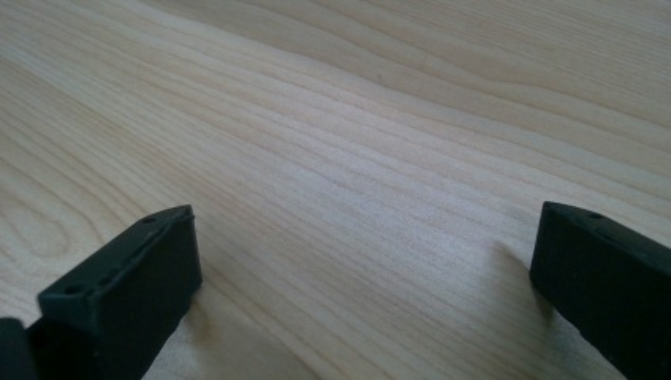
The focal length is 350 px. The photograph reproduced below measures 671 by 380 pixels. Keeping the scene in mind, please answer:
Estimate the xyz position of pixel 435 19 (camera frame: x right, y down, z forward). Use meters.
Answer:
(0.044, -0.074, 0.150)

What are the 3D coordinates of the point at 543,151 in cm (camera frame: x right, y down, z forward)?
(7.3, -1.4, 12.0)

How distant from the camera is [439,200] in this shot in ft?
0.37

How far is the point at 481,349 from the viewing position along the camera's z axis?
0.09 meters

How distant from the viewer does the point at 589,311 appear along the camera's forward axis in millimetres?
71

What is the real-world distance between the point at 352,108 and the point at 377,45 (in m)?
0.04

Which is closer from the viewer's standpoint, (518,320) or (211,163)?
(518,320)

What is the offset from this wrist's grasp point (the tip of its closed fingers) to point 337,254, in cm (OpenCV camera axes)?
(-0.8, 1.3, -0.8)

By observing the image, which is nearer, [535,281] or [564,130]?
[535,281]

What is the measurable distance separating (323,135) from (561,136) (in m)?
0.09

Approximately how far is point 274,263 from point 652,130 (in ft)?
0.47

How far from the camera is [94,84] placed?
134 millimetres

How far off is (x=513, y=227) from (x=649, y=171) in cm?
5.5

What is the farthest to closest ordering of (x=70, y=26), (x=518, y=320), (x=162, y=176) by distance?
(x=70, y=26) → (x=162, y=176) → (x=518, y=320)

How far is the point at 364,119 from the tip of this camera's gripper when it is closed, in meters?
0.04

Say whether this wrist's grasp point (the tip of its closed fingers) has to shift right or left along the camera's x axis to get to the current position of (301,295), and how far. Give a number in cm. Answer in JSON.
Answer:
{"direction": "left", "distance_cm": 1.8}

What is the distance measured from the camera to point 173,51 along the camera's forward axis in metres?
0.14

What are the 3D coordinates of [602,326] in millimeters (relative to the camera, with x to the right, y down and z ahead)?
(54, 28, 68)

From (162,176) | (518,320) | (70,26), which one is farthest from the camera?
(70,26)

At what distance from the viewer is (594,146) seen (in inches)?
4.77

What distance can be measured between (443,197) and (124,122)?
11.7 centimetres

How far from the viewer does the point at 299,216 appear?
0.11 m

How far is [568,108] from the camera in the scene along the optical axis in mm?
128

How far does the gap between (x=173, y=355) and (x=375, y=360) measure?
0.06 metres

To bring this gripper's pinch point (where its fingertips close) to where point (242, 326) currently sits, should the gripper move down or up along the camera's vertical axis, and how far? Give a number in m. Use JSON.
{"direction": "down", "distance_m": 0.032}

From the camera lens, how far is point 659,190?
11.3 cm

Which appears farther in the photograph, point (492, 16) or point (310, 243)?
point (492, 16)
